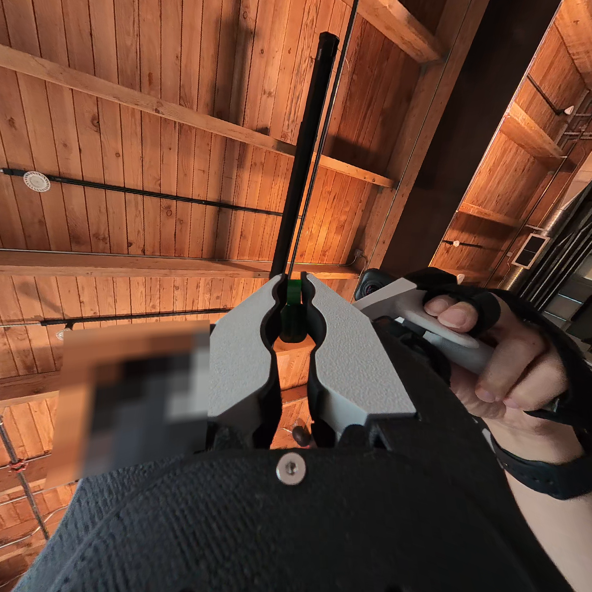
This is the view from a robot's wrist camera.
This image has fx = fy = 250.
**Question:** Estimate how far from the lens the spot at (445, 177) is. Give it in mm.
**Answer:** Depth: 2658 mm.

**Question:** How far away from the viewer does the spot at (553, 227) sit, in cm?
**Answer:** That's 494.5 cm.

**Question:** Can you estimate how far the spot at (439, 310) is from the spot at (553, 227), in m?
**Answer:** It's about 7.089 m.

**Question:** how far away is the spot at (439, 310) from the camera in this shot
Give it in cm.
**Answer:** I'd estimate 15.6 cm.

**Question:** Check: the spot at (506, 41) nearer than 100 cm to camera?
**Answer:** No

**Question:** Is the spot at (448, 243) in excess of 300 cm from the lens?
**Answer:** Yes

